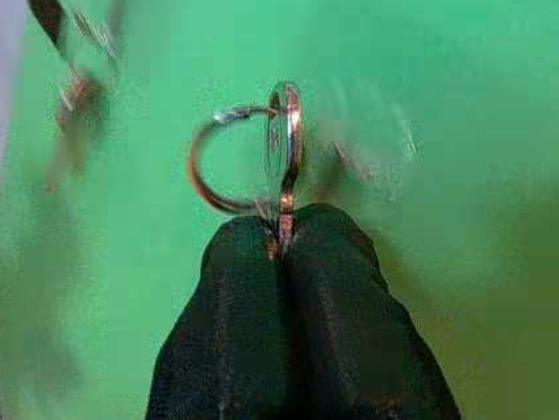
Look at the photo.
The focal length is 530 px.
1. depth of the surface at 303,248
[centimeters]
8.7 centimeters
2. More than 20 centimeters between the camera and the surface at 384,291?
no
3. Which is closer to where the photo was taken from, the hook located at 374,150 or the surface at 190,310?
the surface at 190,310
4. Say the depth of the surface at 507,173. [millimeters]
85 millimeters
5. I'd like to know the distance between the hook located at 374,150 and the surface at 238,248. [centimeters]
3.4 centimeters
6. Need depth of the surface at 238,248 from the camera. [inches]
3.3 inches
